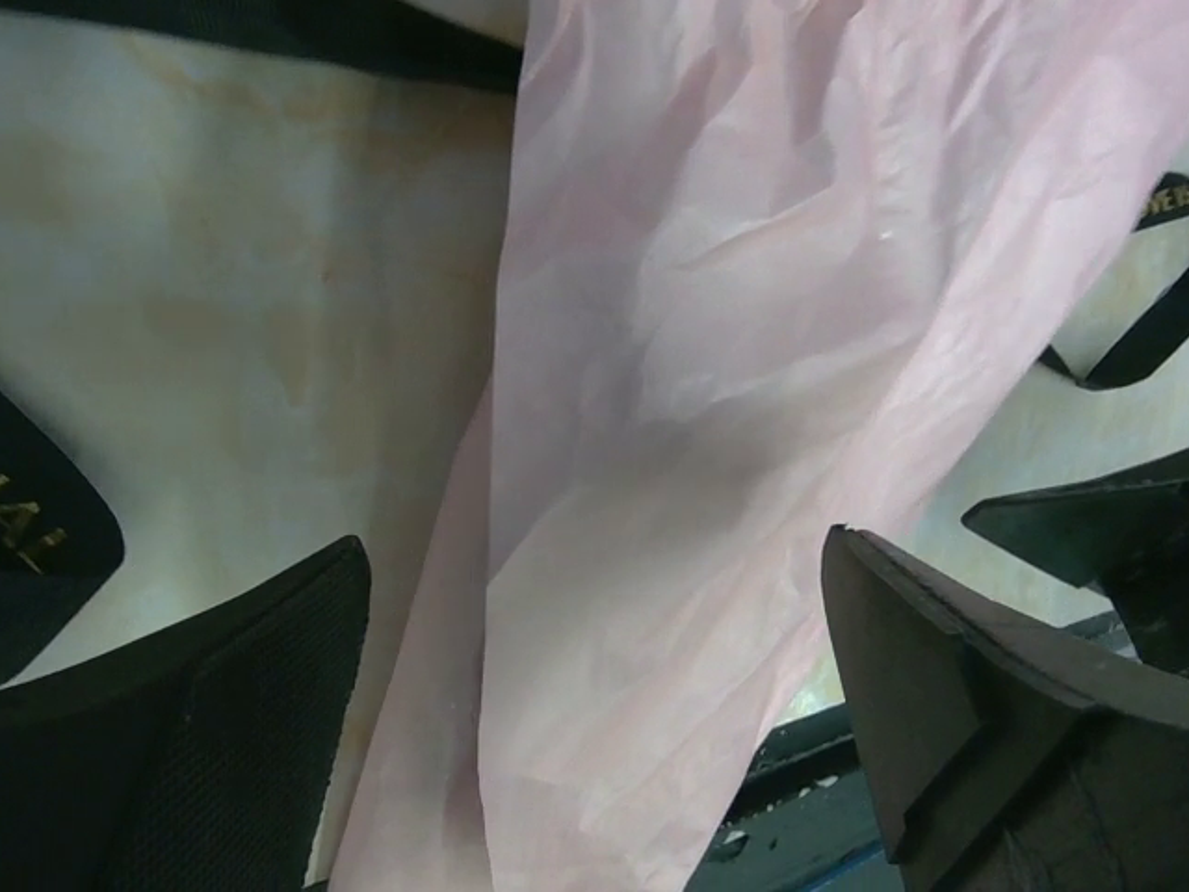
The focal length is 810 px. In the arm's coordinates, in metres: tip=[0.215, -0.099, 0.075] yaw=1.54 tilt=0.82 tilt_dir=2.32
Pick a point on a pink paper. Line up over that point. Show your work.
Pink paper: pixel (831, 184)
Where the gripper would land: (452, 458)
Offset right in the image ~ 0.031 m
Offset up in the image ~ 0.064 m
Image right, in the arm's axes = (cos(yaw), sin(yaw)) = (cos(1.54), sin(1.54)) = (0.031, 1.000)
Image up, in the arm's axes = (-sin(yaw), cos(yaw)) = (-1.000, 0.031)
Move = offset right * image right + offset up * image up = 0.031 * (0.031, 1.000) + 0.064 * (-1.000, 0.031) = (-0.063, 0.033) m
Goal = tip + move = (0.215, -0.099) + (-0.063, 0.033) = (0.152, -0.066) m
Distance to move = sqrt((-0.063)**2 + 0.033**2) = 0.071 m
Lined up before moving (within 0.02 m)? 0.071 >= 0.02, so no
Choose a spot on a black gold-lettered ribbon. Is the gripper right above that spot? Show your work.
Black gold-lettered ribbon: pixel (1186, 196)
Where the gripper would land: (452, 458)
Offset right in the image ~ 0.387 m
Offset up in the image ~ 0.056 m
Image right, in the arm's axes = (cos(yaw), sin(yaw)) = (cos(1.54), sin(1.54)) = (0.031, 1.000)
Image up, in the arm's axes = (-sin(yaw), cos(yaw)) = (-1.000, 0.031)
Move = offset right * image right + offset up * image up = 0.387 * (0.031, 1.000) + 0.056 * (-1.000, 0.031) = (-0.044, 0.389) m
Goal = tip + move = (0.215, -0.099) + (-0.044, 0.389) = (0.171, 0.290) m
Distance to move = sqrt((-0.044)**2 + 0.389**2) = 0.391 m
Lined up (within 0.02 m)? 0.391 >= 0.02, so no
